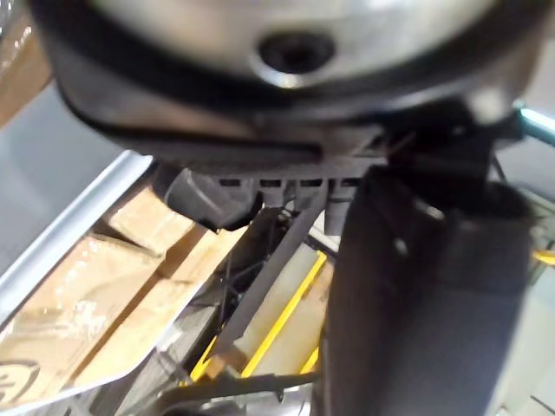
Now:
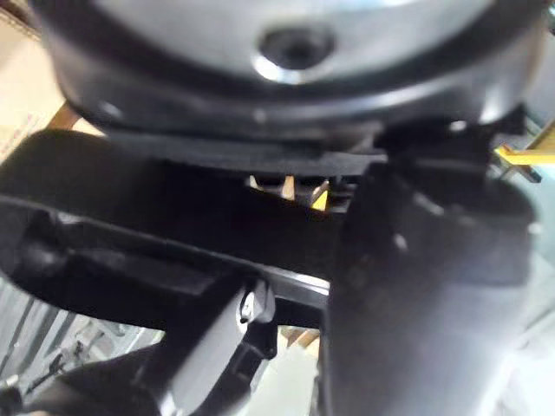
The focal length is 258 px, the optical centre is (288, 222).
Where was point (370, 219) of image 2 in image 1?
on the gripper
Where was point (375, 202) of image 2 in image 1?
on the gripper
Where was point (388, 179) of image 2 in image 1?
on the gripper
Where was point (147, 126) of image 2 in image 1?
on the gripper
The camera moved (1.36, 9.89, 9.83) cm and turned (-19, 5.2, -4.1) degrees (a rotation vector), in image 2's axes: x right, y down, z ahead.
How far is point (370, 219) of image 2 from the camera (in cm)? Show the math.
Match in image 1: it moves with the camera, so can't triangulate
Estimated depth ≈ 5.4 cm
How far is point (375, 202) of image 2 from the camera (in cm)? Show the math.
Match in image 1: it moves with the camera, so can't triangulate
Estimated depth ≈ 5.2 cm
